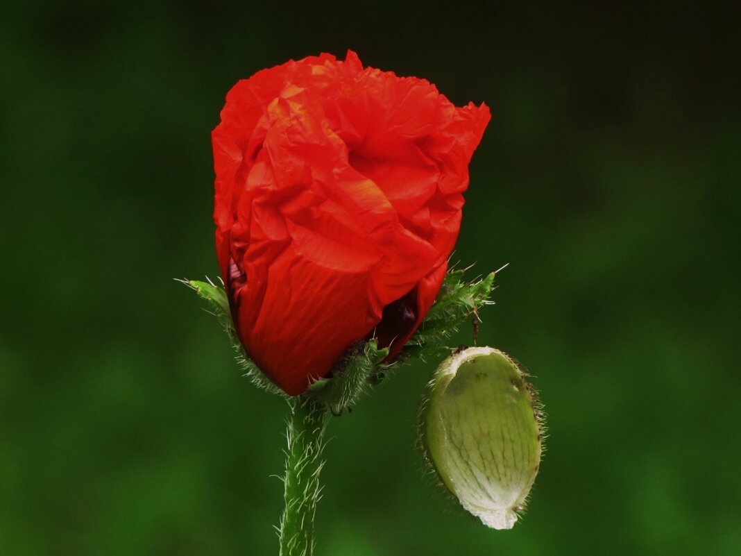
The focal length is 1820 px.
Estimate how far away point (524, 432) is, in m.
0.35
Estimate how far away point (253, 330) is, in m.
0.33
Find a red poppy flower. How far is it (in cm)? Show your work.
Position in the image: (336, 209)
Edges: (289, 393), (372, 69)
Span in the image = sqrt((372 - 289)**2 + (393 - 69)**2) = 334 px
True span ~ 6.0 cm
Depth = focal length * true span / span in the image = 1820 * 6.0 / 334 = 32.7 cm
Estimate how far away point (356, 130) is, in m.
0.33
